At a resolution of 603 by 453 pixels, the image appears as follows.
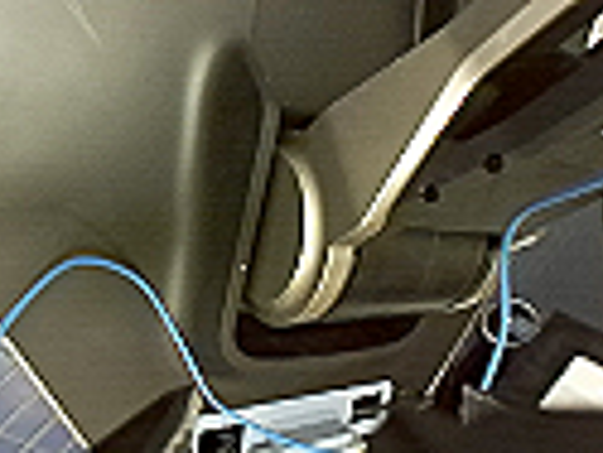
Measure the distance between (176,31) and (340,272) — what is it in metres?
0.178

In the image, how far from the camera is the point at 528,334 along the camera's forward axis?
1105mm

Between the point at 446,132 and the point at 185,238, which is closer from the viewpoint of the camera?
the point at 446,132

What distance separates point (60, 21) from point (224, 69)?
0.096 meters

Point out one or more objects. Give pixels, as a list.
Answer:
- looping blue cable (89,262)

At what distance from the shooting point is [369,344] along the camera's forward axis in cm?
38.5

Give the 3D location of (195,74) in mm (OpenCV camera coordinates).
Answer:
(-68, -97, 272)

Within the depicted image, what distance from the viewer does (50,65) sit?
22.8 cm

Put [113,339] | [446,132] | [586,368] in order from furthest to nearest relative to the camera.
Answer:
[586,368] > [113,339] > [446,132]

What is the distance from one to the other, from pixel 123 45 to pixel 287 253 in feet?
0.515

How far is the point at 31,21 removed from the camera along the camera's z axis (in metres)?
0.220

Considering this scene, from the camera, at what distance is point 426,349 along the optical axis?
46.4 centimetres

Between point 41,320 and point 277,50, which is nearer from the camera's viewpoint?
point 41,320

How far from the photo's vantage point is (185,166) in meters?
0.278

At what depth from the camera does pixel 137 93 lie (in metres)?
0.256

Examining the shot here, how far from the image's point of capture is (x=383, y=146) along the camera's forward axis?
0.220m

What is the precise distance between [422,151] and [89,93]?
18.7 centimetres

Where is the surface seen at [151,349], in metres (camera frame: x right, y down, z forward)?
(-0.105, 0.087, 0.292)
